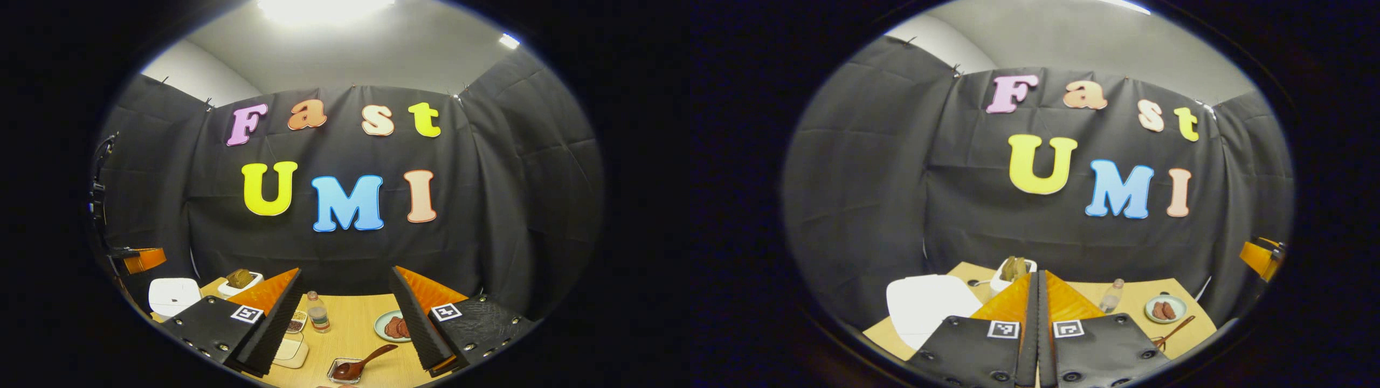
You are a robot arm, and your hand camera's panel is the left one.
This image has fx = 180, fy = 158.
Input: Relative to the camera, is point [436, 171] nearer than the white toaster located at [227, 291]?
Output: No
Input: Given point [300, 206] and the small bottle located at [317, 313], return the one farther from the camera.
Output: It would be point [300, 206].
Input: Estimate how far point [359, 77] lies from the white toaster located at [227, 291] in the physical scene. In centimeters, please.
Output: It comes to 279.8 cm.
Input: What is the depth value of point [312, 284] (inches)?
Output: Looks like 30.0 in.
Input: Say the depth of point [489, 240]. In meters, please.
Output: It's about 0.623 m away.
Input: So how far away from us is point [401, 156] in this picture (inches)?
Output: It's about 33.6 in away.
